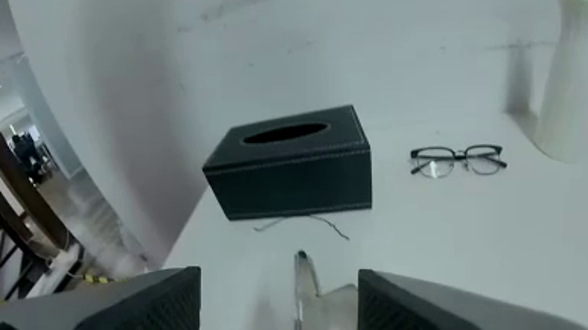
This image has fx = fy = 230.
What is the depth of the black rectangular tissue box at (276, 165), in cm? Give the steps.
Physical size ~ 20.0 cm
Opposite edges: (205, 174), (371, 155)
Apparent size = sqrt((371 - 205)**2 + (174 - 155)**2) = 167 px
Distance from the camera = focal length * physical size / apparent size = 230 * 20.0 / 167 = 27.5 cm
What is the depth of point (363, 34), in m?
0.352
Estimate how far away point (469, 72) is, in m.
0.336
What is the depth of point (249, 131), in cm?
34.4
